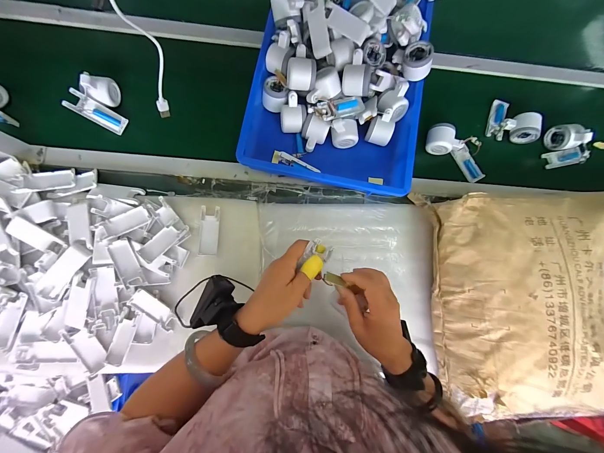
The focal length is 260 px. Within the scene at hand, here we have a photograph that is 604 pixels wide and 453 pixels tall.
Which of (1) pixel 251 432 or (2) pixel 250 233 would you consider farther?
(2) pixel 250 233

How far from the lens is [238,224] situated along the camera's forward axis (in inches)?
22.70

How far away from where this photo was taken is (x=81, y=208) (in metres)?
0.526

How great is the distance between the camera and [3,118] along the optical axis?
21.75 inches

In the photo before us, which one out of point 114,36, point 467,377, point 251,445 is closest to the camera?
point 251,445

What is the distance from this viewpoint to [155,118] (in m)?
0.678

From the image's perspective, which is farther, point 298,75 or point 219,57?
point 219,57

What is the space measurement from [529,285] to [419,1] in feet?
2.201

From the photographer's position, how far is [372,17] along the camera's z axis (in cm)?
52.9

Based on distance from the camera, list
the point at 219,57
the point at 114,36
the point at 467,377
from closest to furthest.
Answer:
the point at 467,377, the point at 114,36, the point at 219,57

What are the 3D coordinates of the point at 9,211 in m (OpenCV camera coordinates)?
(-0.559, -0.028, 0.502)

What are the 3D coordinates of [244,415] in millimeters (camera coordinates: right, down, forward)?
(-54, 177, 246)

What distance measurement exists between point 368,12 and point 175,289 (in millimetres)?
683

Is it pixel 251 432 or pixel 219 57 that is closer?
pixel 251 432

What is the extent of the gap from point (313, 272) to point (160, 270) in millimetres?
350

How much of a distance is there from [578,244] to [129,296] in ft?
2.863

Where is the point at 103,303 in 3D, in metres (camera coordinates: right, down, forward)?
(-0.377, 0.146, 0.500)

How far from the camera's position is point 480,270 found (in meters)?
0.502

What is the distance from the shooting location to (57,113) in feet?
2.045

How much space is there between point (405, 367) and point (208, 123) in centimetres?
77.4

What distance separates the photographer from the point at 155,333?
0.525m

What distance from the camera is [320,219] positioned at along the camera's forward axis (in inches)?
23.26

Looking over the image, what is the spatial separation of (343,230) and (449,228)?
0.213m
